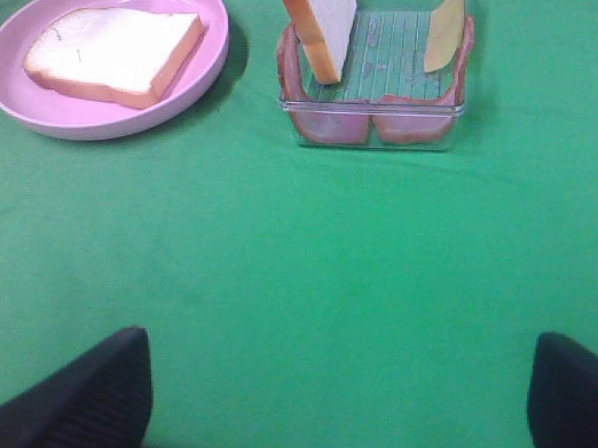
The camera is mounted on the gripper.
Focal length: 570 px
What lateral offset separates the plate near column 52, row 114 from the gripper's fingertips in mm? left: 232 millimetres
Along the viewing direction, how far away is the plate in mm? around 474 millimetres
